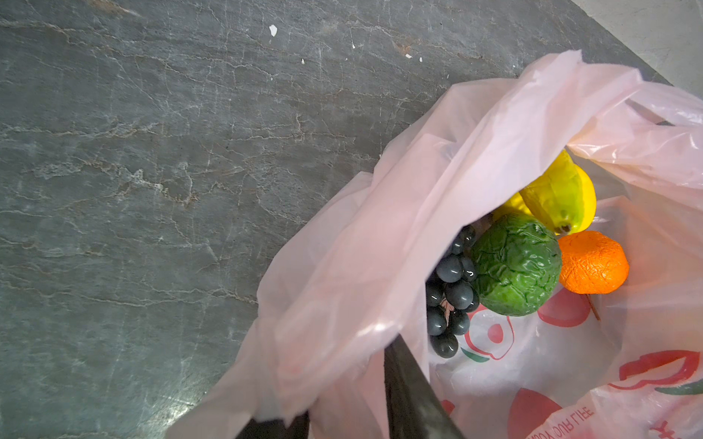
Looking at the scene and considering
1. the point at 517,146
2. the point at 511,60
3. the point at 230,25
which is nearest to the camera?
the point at 517,146

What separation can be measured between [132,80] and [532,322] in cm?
36.5

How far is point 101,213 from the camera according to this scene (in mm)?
149

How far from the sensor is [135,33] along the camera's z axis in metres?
0.172

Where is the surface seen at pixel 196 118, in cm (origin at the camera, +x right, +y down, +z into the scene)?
(-10.9, -6.7, 17.5)

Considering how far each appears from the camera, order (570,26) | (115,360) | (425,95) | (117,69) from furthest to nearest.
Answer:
(570,26)
(425,95)
(117,69)
(115,360)

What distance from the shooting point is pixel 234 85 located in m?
0.187

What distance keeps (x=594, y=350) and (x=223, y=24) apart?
407 mm

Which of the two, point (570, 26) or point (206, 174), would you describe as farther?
point (570, 26)

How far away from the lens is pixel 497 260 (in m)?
0.179

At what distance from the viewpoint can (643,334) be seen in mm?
196

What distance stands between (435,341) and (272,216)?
0.148 metres

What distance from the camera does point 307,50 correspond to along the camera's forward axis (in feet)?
0.695

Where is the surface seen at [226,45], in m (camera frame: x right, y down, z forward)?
(-0.097, -0.127, 0.191)

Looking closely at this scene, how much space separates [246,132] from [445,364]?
22.3cm

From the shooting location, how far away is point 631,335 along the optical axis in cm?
20.3

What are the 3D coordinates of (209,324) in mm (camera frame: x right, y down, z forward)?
(-87, 60, 155)

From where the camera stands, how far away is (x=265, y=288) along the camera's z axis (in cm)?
16.8

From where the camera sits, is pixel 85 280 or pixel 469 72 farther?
pixel 469 72

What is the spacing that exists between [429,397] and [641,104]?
180 millimetres

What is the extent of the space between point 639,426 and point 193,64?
391mm

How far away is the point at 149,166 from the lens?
0.526 feet

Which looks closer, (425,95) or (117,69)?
(117,69)
